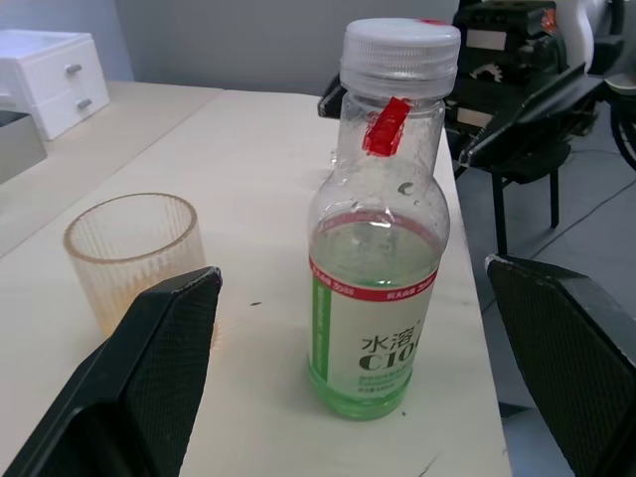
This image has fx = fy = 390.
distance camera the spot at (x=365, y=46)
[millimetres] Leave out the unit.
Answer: 127
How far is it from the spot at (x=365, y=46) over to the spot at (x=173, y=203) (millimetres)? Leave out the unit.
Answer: 159
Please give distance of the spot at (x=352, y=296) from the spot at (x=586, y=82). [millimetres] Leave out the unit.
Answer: 129
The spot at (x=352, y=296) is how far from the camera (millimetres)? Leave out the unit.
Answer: 168
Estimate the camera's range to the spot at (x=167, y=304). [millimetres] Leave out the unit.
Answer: 72
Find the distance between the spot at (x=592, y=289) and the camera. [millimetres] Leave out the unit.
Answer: 71
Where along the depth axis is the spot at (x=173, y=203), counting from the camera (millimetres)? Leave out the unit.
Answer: 242
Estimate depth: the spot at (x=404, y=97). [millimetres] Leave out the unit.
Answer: 132
